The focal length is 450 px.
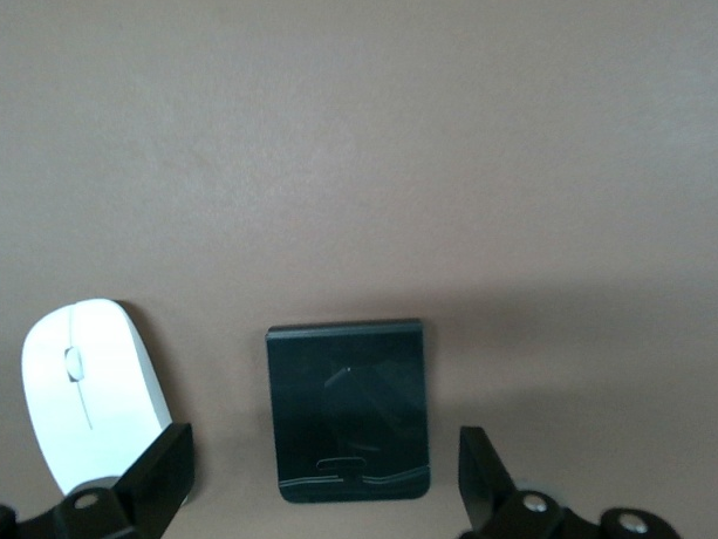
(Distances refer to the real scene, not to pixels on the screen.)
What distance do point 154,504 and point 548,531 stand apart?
0.099 meters

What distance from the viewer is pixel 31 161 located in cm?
22.0

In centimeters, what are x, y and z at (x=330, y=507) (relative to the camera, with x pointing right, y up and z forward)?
(-1.4, -12.0, 22.7)

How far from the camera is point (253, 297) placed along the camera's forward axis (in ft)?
0.724

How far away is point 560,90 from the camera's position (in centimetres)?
20.8

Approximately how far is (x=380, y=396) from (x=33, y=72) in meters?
0.227

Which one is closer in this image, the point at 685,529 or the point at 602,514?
the point at 602,514

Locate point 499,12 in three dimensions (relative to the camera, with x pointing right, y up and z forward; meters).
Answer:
(0.065, 0.118, 0.207)

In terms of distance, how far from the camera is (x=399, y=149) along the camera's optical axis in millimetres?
213

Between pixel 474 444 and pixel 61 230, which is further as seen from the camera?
pixel 61 230

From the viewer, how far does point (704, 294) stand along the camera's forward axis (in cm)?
21.2

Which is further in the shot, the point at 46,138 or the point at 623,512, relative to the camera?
the point at 46,138

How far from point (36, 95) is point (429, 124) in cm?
18.9

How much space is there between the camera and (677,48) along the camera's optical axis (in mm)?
205

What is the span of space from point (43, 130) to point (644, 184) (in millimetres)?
288

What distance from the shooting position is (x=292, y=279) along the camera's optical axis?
0.719ft

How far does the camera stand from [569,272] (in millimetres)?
214

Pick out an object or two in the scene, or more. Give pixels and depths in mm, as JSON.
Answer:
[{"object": "phone", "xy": [348, 411], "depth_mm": 208}, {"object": "mouse", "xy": [94, 394], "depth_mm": 200}]
